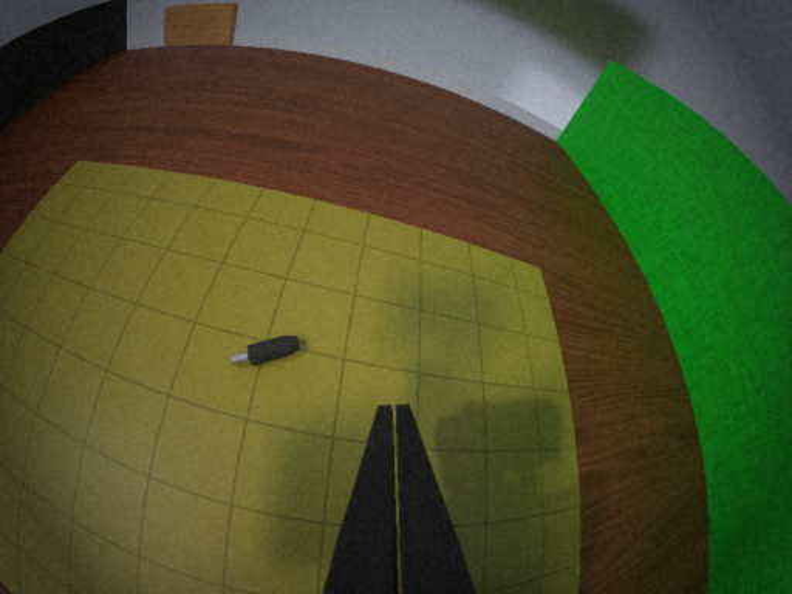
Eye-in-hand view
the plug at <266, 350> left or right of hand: left
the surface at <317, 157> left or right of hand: left
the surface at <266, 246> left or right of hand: left
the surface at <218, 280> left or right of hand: left
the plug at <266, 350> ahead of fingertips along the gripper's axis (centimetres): 5.8
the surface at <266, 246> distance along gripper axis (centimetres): 12.3
